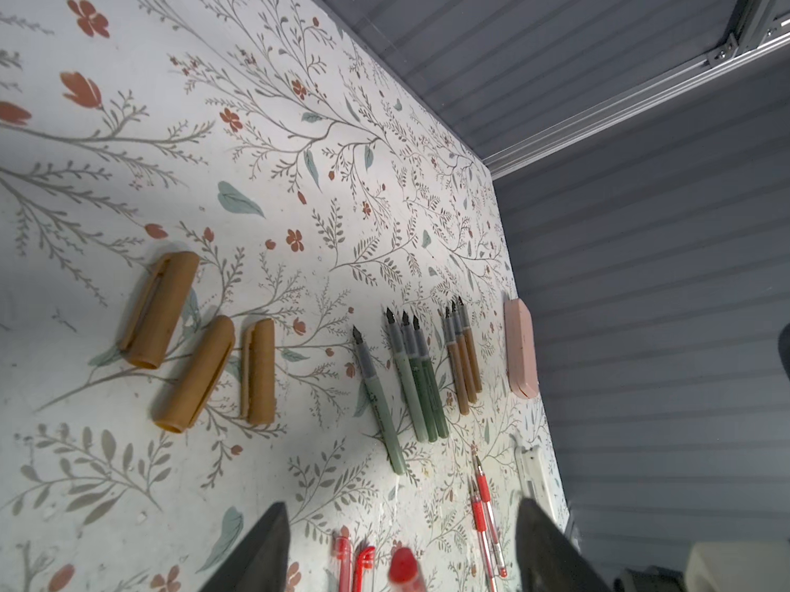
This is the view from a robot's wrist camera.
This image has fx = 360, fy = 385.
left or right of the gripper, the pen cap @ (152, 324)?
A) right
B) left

B

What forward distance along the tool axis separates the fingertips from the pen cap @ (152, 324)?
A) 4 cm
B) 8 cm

B

